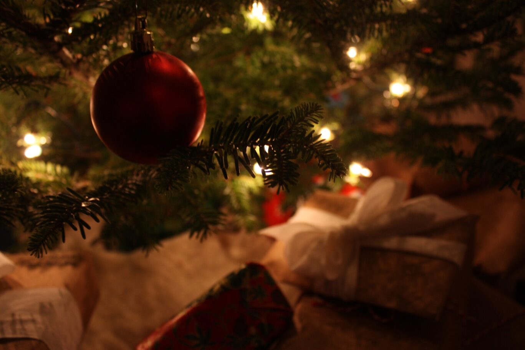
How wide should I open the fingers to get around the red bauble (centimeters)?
6.4
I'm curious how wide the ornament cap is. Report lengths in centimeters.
1.3
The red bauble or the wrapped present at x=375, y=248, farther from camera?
wrapped present
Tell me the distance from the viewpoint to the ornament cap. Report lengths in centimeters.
25.7
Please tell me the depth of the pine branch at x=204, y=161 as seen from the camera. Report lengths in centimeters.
24.5
